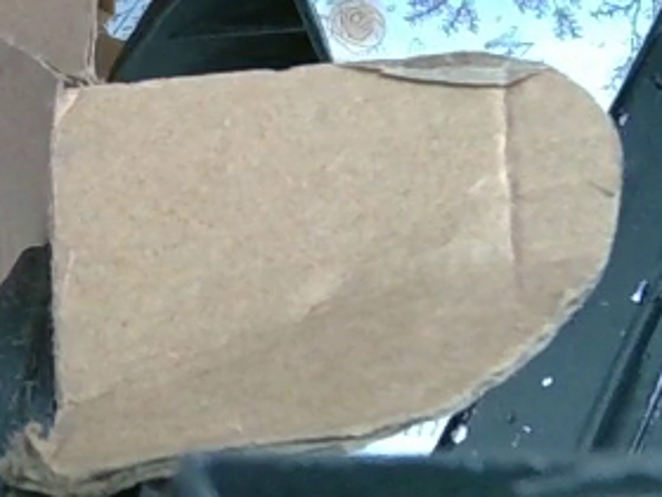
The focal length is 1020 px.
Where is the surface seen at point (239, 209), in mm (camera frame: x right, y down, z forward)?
(-8, -3, 89)

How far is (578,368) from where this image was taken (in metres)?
0.439

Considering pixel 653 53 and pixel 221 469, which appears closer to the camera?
pixel 221 469

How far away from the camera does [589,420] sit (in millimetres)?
433

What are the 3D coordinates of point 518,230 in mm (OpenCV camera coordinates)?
(15, -2, 90)

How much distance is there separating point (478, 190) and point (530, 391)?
349 mm

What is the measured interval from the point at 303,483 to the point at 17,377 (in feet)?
0.201

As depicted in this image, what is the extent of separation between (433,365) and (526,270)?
0.037 ft

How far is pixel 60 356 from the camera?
0.279 feet

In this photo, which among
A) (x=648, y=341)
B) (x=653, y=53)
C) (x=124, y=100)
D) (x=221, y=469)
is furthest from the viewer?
(x=653, y=53)

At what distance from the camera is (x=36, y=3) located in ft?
0.325

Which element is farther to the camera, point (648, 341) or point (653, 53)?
point (653, 53)

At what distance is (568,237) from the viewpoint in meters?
0.090

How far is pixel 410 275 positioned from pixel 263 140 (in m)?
0.017

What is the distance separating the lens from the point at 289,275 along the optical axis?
8.7 centimetres

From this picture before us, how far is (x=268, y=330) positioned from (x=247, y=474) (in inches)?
2.03

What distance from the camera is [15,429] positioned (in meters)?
0.078

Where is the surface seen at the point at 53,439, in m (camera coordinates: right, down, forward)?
(-0.021, 0.015, 0.078)

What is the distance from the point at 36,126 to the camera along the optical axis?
111mm

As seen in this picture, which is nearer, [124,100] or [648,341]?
[124,100]

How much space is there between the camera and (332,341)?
0.280ft

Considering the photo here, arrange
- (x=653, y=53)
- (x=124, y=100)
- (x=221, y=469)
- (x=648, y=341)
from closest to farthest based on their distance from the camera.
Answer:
(x=221, y=469) → (x=124, y=100) → (x=648, y=341) → (x=653, y=53)
